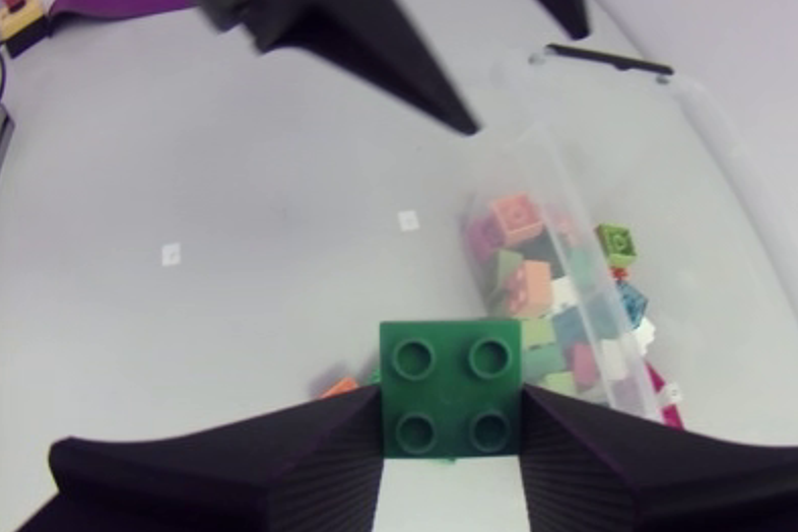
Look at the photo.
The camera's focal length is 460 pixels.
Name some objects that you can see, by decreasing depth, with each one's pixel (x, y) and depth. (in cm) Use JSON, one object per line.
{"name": "blue toy brick", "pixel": [634, 301], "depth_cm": 35.1}
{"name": "pink toy brick", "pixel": [484, 234], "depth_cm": 34.2}
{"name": "orange toy brick", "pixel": [528, 289], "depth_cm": 27.9}
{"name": "orange toy brick", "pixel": [516, 218], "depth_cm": 27.9}
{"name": "clear plastic box", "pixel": [535, 256], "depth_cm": 26.1}
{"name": "blue toy brick", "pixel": [569, 325], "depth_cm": 23.2}
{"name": "white toy brick", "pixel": [565, 295], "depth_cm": 23.0}
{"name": "pink toy brick", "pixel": [583, 368], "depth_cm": 22.2}
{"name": "white toy brick", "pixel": [612, 364], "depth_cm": 17.8}

